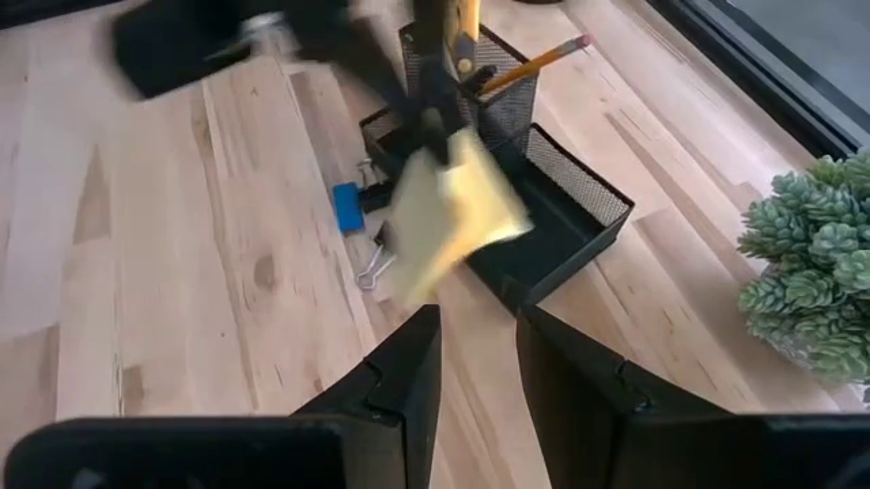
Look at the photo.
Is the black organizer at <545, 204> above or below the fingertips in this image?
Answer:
above
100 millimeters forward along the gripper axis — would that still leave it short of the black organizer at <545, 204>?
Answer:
yes
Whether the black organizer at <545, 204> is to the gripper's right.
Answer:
yes
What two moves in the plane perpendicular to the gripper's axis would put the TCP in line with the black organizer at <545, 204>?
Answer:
74 millimeters to the right; 39 millimeters down
